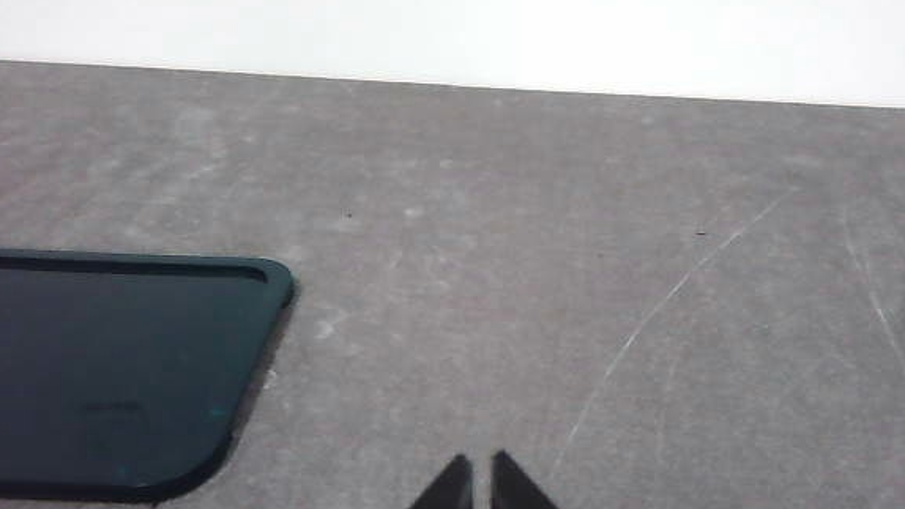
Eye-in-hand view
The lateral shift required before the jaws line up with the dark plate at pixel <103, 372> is 0.16 metres left.
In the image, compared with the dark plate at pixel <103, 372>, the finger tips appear lower.
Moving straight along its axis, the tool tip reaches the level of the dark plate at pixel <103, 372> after 0.18 metres.
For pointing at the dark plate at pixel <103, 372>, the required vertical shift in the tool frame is down.
